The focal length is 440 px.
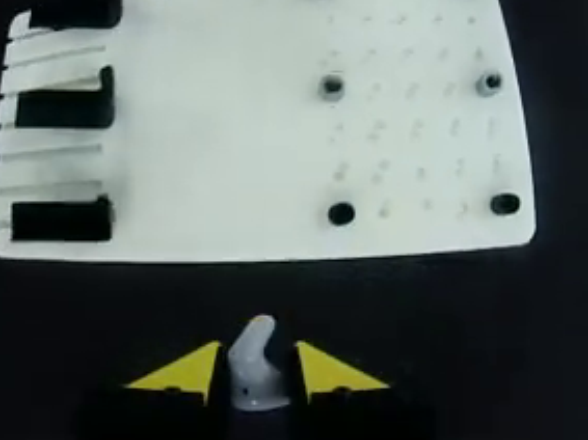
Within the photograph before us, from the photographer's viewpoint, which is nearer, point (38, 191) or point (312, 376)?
point (312, 376)

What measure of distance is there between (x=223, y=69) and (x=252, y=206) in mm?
72

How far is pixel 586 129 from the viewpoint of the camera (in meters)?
0.205

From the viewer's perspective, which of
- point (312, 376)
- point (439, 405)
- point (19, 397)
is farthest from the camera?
point (19, 397)

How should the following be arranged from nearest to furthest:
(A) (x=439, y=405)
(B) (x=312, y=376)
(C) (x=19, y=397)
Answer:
(B) (x=312, y=376), (A) (x=439, y=405), (C) (x=19, y=397)

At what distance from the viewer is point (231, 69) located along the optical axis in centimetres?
21.1

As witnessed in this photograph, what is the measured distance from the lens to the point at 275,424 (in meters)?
0.209

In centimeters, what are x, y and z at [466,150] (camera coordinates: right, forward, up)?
(8.5, 20.3, 3.3)

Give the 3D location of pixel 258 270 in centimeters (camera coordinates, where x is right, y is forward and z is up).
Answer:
(-1.7, 21.2, -2.5)

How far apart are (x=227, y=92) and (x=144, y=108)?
4.5 cm

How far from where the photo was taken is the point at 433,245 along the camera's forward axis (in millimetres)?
203

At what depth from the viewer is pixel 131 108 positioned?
214 mm

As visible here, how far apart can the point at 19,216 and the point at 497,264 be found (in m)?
0.242

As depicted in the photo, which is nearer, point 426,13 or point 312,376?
point 312,376

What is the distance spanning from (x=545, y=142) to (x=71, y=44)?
0.273 metres

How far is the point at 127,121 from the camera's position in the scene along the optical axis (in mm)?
214

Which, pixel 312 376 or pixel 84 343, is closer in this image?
pixel 312 376

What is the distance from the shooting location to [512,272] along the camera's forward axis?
0.205 metres

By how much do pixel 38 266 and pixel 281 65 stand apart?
0.174 meters

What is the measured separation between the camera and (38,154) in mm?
217

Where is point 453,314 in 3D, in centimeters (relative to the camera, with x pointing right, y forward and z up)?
(8.0, 20.6, -4.8)

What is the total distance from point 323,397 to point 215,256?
13.2 centimetres

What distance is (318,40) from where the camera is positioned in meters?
0.209
